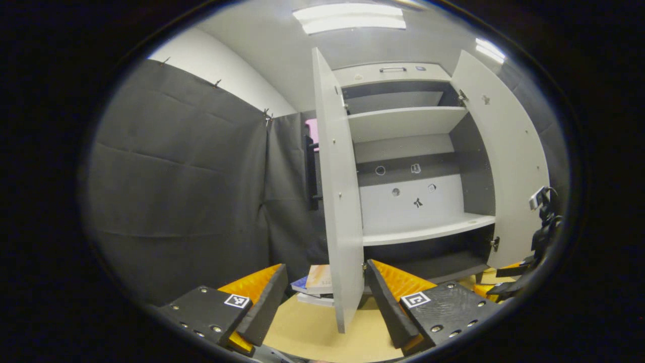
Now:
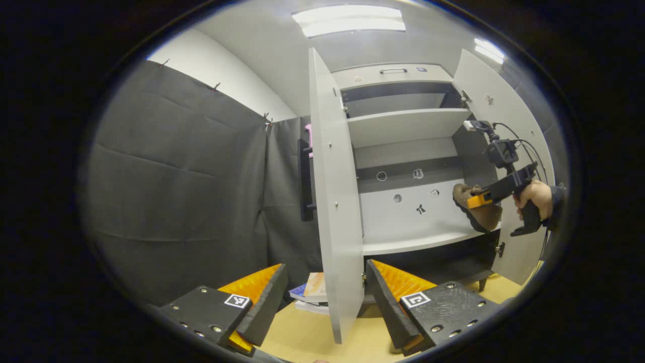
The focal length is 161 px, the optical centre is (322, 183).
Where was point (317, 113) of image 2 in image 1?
[321, 110]
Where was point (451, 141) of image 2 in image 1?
[448, 138]
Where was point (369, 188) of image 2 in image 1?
[368, 182]
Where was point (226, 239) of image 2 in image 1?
[228, 233]
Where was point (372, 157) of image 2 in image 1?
[371, 152]
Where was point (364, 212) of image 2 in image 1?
[364, 205]
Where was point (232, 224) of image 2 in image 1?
[234, 218]
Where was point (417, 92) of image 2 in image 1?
[415, 90]
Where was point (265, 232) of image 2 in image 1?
[267, 225]
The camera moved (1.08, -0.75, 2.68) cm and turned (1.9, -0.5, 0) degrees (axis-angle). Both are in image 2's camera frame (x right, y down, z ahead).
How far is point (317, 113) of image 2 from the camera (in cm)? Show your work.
In image 1: (321, 110)
Lens distortion: too large to triangulate
Estimated depth: about 23.7 cm
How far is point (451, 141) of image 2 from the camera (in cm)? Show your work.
In image 1: (448, 138)
Lens distortion: too large to triangulate
Estimated depth: about 57.4 cm
